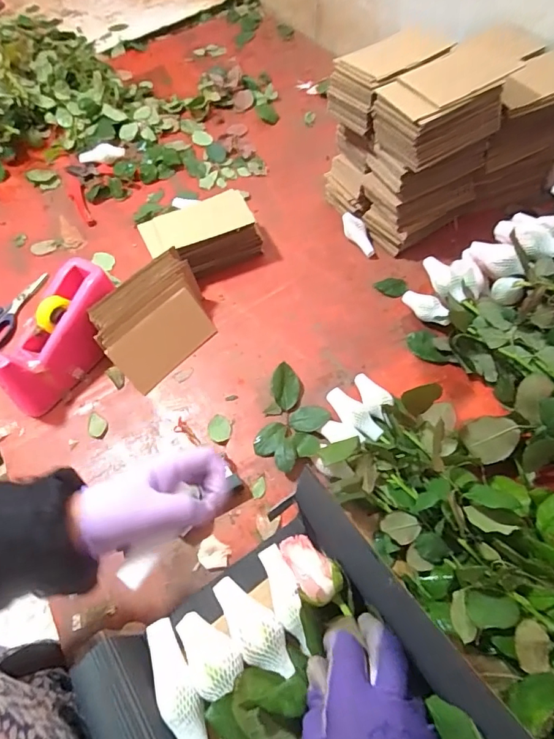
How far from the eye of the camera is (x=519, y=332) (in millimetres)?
552

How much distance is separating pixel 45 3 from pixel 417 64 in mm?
1261

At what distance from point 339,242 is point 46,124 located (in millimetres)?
679

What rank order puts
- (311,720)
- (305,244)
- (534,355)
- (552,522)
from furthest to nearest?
(305,244) > (534,355) > (552,522) > (311,720)

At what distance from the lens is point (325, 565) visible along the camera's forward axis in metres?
0.33

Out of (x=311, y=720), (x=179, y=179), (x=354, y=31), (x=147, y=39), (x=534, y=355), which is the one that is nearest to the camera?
(x=311, y=720)

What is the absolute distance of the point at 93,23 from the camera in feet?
3.88

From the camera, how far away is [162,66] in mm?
1068

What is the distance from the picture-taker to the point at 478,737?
0.25m

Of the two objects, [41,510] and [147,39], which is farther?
[147,39]

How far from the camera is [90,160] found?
0.85 m

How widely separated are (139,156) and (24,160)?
0.24 meters

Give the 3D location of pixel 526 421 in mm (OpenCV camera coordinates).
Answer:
(279, 58, 501)

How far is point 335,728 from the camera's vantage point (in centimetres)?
25.7

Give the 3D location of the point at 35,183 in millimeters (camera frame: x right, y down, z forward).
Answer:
(-457, -353, 850)

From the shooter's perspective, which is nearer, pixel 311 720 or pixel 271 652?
pixel 311 720

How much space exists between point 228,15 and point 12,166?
0.70 m

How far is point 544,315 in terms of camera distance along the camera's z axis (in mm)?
556

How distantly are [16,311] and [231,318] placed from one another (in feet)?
1.11

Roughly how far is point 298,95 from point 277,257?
45.9 centimetres

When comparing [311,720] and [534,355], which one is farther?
[534,355]

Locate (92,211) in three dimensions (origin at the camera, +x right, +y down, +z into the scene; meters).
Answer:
(-0.329, -0.283, 0.802)

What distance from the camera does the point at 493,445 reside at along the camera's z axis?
0.50m
